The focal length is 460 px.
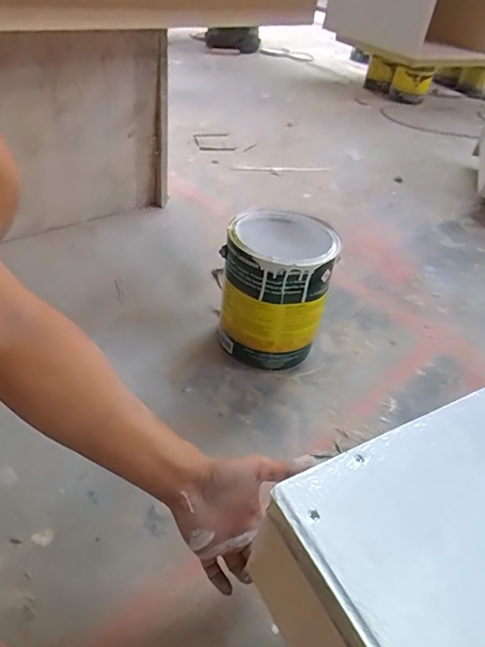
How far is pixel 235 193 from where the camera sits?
1.27 metres

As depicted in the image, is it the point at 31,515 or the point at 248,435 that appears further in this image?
the point at 248,435

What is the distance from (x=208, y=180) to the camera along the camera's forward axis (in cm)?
125.9

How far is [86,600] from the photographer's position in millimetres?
467

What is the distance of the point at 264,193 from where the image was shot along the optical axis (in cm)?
131.0

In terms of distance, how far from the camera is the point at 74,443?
1.318 feet

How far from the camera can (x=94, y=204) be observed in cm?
100.7

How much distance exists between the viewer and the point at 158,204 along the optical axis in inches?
44.29

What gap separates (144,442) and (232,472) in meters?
0.09

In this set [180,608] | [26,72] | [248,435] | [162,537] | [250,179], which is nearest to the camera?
[180,608]

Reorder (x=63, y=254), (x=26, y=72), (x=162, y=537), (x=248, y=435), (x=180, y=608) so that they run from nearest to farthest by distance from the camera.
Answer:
(x=180, y=608), (x=162, y=537), (x=248, y=435), (x=26, y=72), (x=63, y=254)

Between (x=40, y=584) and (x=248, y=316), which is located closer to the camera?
(x=40, y=584)

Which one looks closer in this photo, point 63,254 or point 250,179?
point 63,254

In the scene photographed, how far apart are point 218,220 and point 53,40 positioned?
454mm

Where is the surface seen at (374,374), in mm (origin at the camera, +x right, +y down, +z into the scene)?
(217, 84, 751)

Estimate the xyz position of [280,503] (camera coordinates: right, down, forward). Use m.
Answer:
(0.027, 0.124, 0.315)

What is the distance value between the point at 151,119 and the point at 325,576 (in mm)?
931

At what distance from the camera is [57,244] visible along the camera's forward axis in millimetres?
942

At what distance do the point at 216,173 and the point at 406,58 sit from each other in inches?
54.26

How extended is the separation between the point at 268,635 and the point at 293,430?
25.9 centimetres

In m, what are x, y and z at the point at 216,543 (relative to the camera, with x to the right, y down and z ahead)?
(-0.024, 0.209, 0.432)

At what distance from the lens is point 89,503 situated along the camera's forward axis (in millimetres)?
538

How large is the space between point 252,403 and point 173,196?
0.68m
